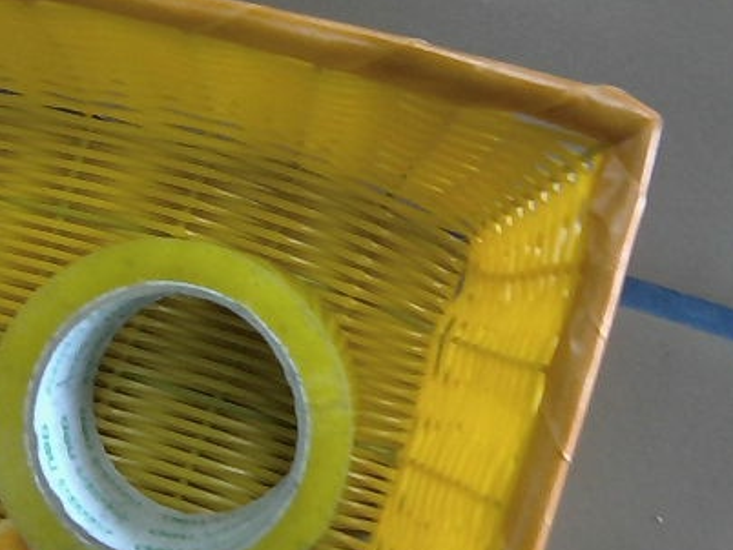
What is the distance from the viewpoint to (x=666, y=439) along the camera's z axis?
0.937 feet

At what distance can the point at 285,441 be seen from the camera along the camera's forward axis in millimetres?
286

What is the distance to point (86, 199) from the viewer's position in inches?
11.36

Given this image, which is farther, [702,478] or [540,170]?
[702,478]

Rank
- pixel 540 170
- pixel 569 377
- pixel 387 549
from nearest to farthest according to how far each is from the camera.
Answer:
pixel 569 377, pixel 540 170, pixel 387 549

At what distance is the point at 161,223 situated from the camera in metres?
0.286

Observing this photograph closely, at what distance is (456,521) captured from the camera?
0.246 metres

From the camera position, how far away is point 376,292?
0.284 m

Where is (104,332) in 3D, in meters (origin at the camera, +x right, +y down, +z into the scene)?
(-0.085, 0.019, 0.268)

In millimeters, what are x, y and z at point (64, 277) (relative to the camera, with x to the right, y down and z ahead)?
(-86, 1, 238)

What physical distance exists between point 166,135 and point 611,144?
14.6 centimetres

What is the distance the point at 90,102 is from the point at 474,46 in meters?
0.132

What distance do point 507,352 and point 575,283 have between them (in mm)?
32

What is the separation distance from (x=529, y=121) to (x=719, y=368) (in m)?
0.116

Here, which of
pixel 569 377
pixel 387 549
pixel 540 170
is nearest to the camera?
pixel 569 377

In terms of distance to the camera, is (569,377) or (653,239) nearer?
(569,377)

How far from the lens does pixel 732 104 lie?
29.0 centimetres

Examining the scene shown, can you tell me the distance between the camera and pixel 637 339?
0.287 meters

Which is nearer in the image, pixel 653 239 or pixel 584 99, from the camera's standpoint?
pixel 584 99

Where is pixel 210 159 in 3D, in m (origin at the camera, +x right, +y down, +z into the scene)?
(-0.053, -0.039, 0.287)

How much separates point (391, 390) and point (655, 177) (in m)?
0.114

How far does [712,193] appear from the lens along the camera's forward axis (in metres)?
0.289
